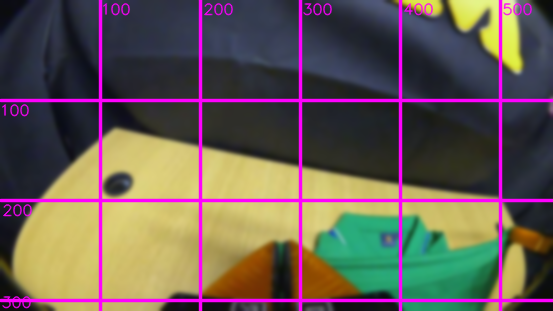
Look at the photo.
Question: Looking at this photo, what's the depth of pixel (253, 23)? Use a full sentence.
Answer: In this image, the depth of pixel (253, 23) is roughly 8.8 inches.

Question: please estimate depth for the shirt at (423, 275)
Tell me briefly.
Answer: The depth at the shirt at (423, 275) is 7.1 inches.

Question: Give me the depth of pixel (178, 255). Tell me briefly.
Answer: By my estimate, pixel (178, 255) is 7.8 inches from the camera.

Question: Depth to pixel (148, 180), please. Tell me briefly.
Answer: The range from the camera to pixel (148, 180) is 11.1 inches.

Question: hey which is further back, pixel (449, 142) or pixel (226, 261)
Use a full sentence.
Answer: From the camera's viewpoint, the farther of pixel (449, 142) and pixel (226, 261) is pixel (449, 142).

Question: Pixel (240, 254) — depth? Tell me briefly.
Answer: The camera sees pixel (240, 254) at a depth of 8.5 inches.

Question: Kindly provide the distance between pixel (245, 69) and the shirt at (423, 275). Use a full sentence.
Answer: The 3D distance between pixel (245, 69) and the shirt at (423, 275) comes to 15.7 inches.

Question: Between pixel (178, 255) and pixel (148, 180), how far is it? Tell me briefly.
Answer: Straight-line distance, pixel (148, 180) to pixel (178, 255): 5.8 inches.

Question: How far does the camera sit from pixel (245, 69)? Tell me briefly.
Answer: Looking through the camera, pixel (245, 69) is about 10.4 inches away.

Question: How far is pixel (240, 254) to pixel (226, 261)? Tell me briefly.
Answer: Pixel (240, 254) and pixel (226, 261) are 0.8 inches apart.

